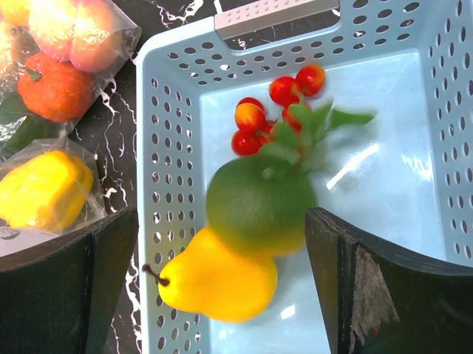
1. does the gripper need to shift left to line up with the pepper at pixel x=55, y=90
yes
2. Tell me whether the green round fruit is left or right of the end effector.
right
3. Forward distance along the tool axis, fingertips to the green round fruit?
2.0 centimeters
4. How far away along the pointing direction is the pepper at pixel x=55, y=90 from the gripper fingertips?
18.4 centimeters
